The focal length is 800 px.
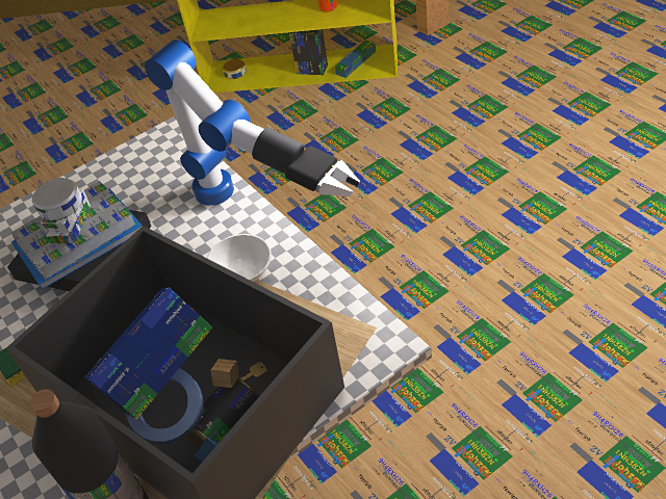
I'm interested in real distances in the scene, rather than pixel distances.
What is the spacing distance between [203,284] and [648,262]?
4.374 feet

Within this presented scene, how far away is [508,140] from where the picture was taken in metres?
2.56

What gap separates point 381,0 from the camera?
110.21 inches

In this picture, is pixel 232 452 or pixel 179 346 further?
pixel 179 346

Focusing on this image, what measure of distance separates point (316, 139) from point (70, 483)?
71.60 inches

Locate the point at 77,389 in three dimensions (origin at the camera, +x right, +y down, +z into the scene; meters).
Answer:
(-0.432, 0.237, 1.339)

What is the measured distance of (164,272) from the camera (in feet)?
4.62

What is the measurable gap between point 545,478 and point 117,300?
102.5cm

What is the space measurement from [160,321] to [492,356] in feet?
3.58

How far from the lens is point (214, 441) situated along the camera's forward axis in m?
1.17

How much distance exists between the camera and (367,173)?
253.8cm

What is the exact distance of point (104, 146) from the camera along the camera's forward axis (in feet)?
9.22

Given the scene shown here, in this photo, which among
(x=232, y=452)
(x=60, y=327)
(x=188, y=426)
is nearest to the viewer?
(x=232, y=452)

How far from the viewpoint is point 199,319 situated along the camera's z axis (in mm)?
1177

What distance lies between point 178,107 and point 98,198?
25.3cm

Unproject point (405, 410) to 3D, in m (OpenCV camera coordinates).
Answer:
(0.173, 0.386, 1.940)

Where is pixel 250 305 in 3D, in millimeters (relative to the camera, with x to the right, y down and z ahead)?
(-132, 89, 1273)

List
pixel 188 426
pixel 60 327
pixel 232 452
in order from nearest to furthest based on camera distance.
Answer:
pixel 232 452
pixel 188 426
pixel 60 327

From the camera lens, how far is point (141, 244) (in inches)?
53.15

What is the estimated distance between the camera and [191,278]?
1.35 meters

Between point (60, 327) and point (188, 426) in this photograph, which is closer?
point (188, 426)

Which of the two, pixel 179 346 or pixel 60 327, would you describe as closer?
pixel 179 346

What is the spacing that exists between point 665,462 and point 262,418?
108.6 centimetres
